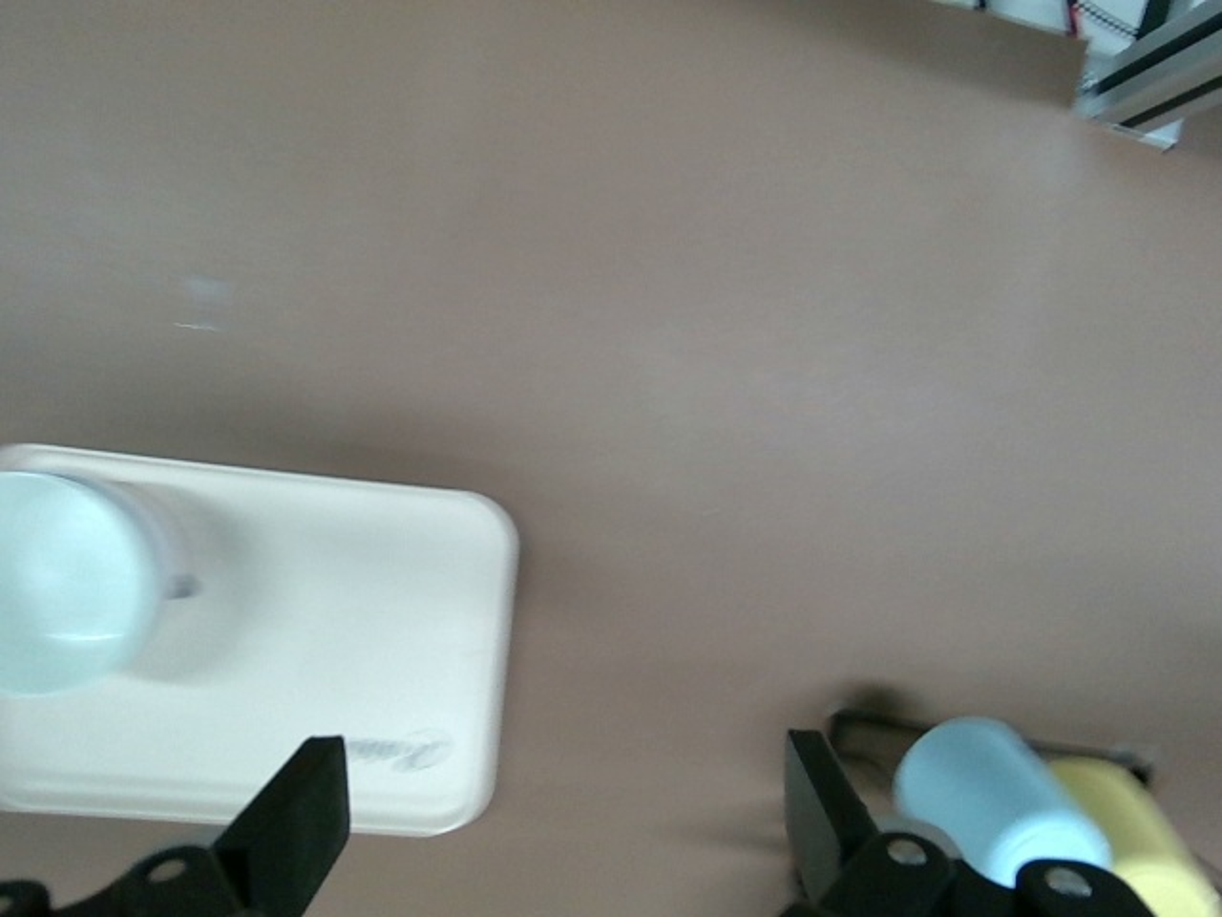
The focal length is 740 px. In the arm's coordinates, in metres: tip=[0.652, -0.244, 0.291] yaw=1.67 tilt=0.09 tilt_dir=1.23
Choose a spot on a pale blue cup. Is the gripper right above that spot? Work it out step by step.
Pale blue cup: pixel (73, 579)
Going straight down, the gripper lands at: (561, 506)
Gap right in the picture ≈ -0.285 m
Gap up in the picture ≈ -0.030 m
Picture right, in the arm's axes = (cos(yaw), sin(yaw)) = (cos(1.67), sin(1.67)) = (-0.099, 0.995)
Picture up, in the arm's axes = (-sin(yaw), cos(yaw)) = (-0.995, -0.099)
Move = gap right · picture right + gap up · picture up = -0.285 · (-0.099, 0.995) + (-0.030) · (-0.995, -0.099) = (0.058, -0.281) m
Goal = tip + move = (0.652, -0.244) + (0.058, -0.281) = (0.710, -0.525) m
Distance to move = √(0.058² + (-0.281)²) = 0.287 m
Lined up (within 0.02 m)? 0.287 ≥ 0.02, so no
